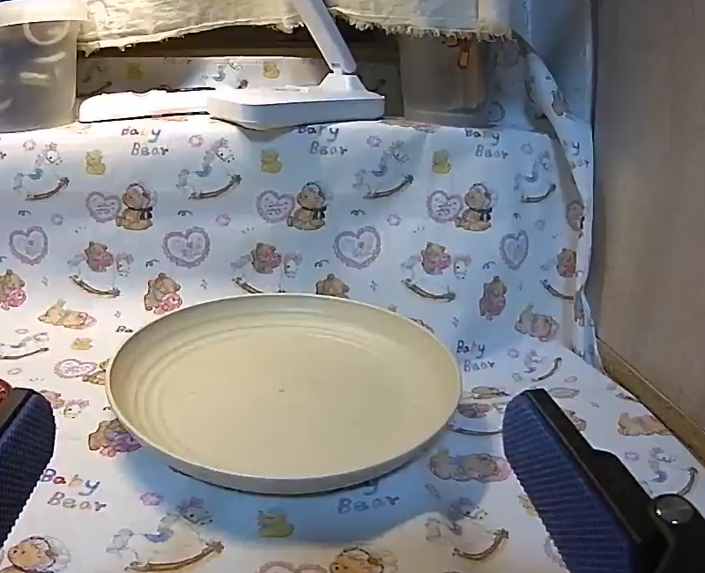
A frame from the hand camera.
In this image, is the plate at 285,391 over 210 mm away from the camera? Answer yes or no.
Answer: Yes.
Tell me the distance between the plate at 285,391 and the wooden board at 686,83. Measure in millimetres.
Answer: 326 mm.
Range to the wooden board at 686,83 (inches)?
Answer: 11.6 in.
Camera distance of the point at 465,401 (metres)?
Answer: 0.350 m.
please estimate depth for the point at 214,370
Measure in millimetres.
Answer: 320 mm.
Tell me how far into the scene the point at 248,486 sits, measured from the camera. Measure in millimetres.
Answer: 213 mm.
